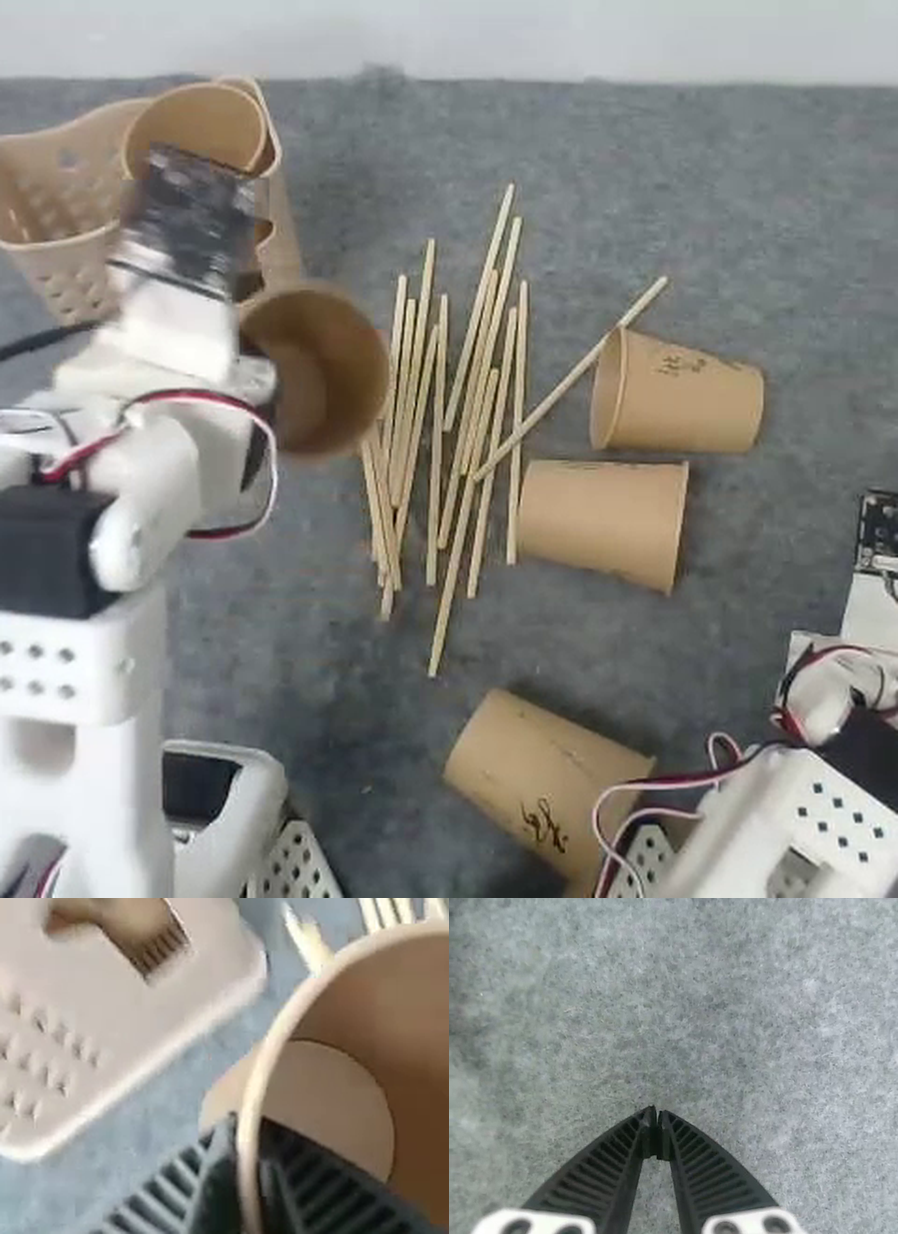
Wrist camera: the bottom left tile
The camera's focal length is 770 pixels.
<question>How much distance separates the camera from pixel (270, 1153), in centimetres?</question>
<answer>12.3 cm</answer>
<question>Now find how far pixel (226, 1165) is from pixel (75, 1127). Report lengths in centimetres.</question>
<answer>22.2 cm</answer>
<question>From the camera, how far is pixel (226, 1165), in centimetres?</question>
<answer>12.1 cm</answer>
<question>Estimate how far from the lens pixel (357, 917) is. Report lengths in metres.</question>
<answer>0.319 m</answer>
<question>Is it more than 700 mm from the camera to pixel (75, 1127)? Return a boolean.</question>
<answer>False</answer>
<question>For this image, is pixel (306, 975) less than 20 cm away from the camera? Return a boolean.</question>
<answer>False</answer>
